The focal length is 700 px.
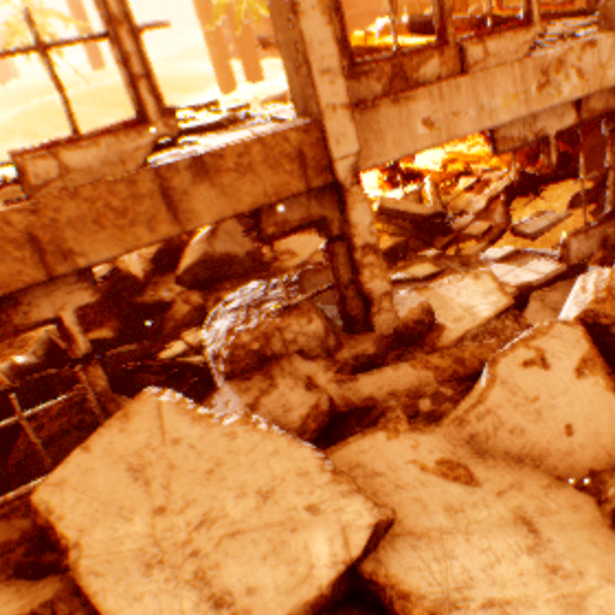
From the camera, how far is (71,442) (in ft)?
27.1

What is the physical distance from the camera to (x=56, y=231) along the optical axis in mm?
6930

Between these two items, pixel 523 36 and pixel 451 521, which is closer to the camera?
pixel 451 521

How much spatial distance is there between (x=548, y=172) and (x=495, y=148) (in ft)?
19.6

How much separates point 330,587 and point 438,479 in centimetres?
177

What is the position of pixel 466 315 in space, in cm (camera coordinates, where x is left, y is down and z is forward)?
(-222, 12, 939)

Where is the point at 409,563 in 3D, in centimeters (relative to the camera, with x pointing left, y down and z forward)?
(-87, 215, 568)

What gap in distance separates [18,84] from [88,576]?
289ft

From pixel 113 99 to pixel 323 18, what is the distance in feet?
227

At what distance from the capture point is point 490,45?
866 cm

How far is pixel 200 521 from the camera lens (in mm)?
5960

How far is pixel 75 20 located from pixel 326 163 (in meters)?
76.4

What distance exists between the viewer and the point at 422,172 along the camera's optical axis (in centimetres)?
1640

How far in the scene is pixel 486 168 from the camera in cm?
1553

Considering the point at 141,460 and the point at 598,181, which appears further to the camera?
the point at 598,181

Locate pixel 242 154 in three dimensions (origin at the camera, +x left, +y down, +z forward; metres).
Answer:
(0.56, -1.50, 7.52)

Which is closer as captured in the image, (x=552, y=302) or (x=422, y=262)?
(x=552, y=302)

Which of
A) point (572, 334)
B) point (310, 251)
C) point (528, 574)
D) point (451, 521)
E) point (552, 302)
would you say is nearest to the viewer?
point (528, 574)

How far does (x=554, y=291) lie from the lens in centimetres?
1003

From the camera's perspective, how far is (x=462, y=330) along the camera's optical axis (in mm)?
9129

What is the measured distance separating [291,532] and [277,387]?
2.36 metres

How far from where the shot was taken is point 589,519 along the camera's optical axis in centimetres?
631

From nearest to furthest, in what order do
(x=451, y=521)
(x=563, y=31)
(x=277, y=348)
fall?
(x=451, y=521) → (x=277, y=348) → (x=563, y=31)
